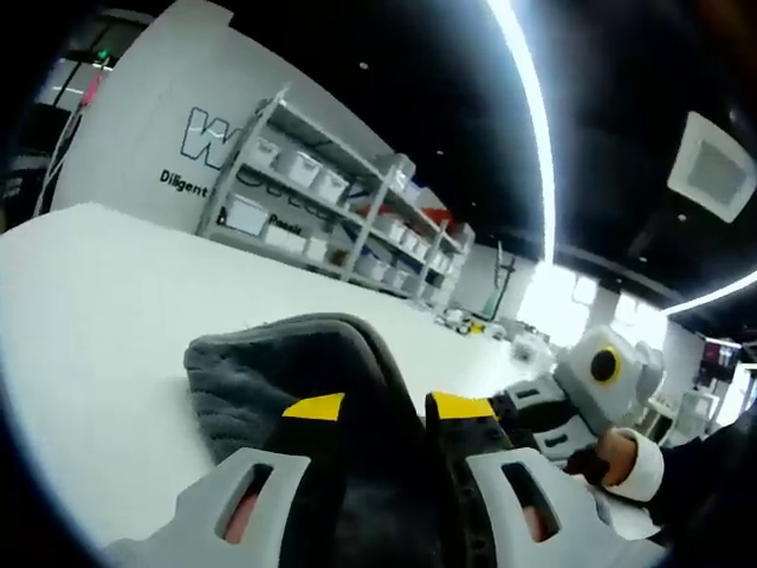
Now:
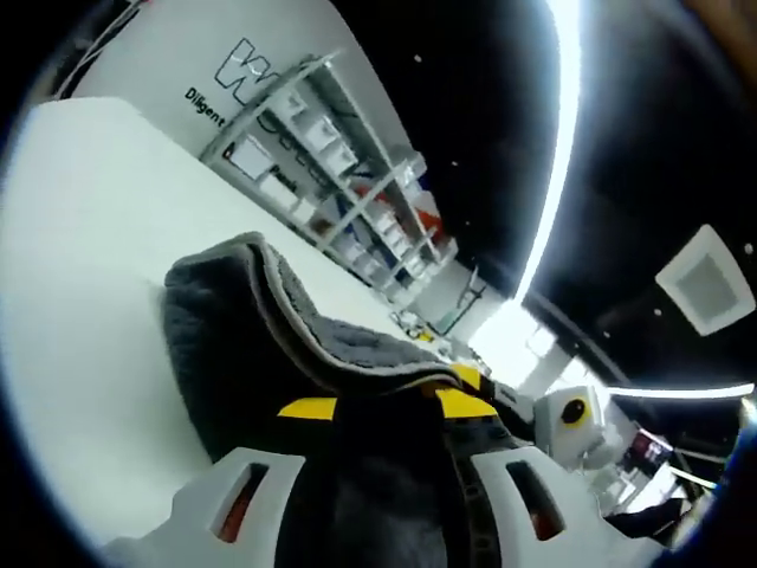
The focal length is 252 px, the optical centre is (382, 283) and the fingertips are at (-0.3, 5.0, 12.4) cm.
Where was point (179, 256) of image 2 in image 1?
[196, 336]
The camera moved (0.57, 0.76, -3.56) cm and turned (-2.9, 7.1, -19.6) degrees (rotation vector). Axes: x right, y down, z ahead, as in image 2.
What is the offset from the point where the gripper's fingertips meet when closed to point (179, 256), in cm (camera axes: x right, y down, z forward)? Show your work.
Match in image 1: (196, 336)
Lens distortion: too large to triangulate
Estimated depth ≈ 20.0 cm
Right of the camera ≈ -21.5 cm
Down from the camera ≈ -2.9 cm
Offset = (right, down, depth) - fingertips = (-21.5, -2.9, 20.0) - (-0.3, 5.0, 12.4) = (-21.2, -7.9, 7.6) cm
Would closing now pinch that exact spot? no
